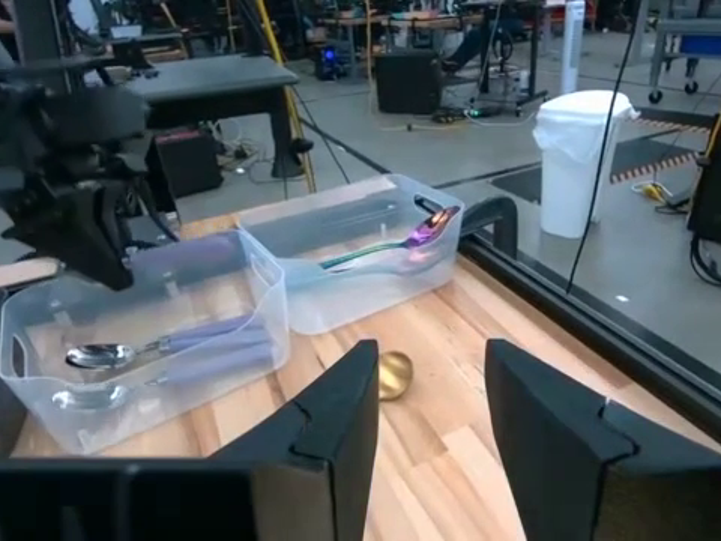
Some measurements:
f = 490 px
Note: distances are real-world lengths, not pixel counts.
Any idea how far point [251, 157] is from point [458, 158]? Use a full sentence.
=> The distance from point [251, 157] to point [458, 158] is 5.1 ft.
please estimate depth for point [196, 175]
Use a full sentence.
=> Point [196, 175] sits 10.4 ft from the camera.
How far are point [343, 136] and point [454, 32] from each other? Use a full sentence.
=> The Euclidean distance from point [343, 136] to point [454, 32] measures 5.3 ft.
Give me the depth of point [454, 32]. Use a full sentence.
=> Looking through the camera, point [454, 32] is about 15.1 ft away.
